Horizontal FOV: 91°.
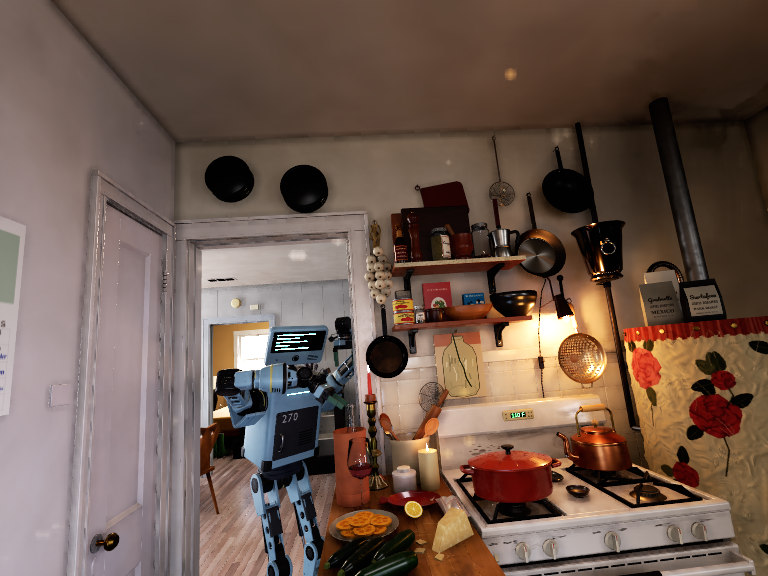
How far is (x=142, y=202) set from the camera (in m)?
1.53

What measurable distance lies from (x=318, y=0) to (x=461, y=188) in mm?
1032

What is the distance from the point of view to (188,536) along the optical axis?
1.62 meters

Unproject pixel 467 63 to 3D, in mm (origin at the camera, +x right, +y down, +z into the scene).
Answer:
(340, -914, 1530)

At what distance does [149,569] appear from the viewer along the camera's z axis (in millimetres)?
1450

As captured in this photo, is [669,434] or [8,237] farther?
[669,434]

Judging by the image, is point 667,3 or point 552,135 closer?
point 667,3

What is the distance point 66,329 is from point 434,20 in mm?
1560

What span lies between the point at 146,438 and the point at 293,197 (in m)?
1.19

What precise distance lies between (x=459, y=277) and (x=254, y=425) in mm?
1292

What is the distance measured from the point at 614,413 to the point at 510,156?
1381 mm

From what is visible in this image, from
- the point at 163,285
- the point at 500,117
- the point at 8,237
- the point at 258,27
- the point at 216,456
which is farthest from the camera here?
the point at 216,456

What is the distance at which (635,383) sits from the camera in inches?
62.68

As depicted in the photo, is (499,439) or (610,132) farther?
(610,132)

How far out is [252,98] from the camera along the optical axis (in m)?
1.64

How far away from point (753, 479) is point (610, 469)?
0.42m

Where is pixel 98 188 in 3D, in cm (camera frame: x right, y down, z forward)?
(-96.4, -33.6, 126.8)

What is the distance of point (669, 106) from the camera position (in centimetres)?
192.9

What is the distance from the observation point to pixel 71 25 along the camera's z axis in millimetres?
1226

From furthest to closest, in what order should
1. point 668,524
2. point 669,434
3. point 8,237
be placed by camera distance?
point 669,434, point 668,524, point 8,237

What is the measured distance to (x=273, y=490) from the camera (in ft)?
6.41

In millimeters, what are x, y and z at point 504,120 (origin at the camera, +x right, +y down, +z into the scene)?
(622, -864, 1939)

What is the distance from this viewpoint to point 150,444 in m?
1.51
